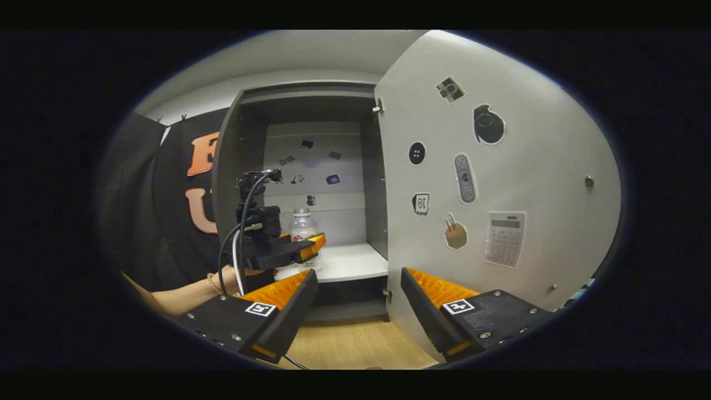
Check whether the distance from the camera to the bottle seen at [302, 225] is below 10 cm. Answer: No
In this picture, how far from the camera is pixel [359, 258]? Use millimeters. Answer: ~218 mm
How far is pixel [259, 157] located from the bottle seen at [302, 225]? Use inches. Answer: ~5.8 in
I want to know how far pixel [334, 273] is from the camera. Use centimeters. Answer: ~17.8 cm
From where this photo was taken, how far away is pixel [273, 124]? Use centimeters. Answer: ~24.0 cm
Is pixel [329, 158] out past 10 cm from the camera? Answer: Yes
